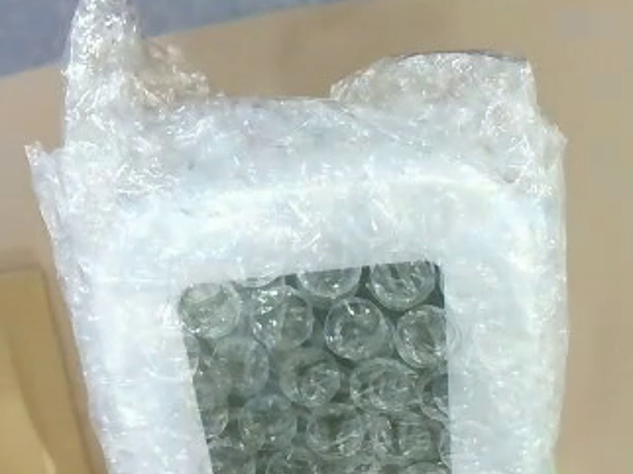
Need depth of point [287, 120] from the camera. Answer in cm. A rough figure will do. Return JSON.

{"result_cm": 11}

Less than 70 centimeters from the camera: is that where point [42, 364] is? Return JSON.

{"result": true}

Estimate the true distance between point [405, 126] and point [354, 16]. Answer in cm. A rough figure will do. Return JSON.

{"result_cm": 38}

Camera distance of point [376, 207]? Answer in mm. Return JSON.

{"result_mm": 102}

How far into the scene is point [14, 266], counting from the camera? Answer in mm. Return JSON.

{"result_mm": 485}

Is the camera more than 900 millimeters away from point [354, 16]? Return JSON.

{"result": false}

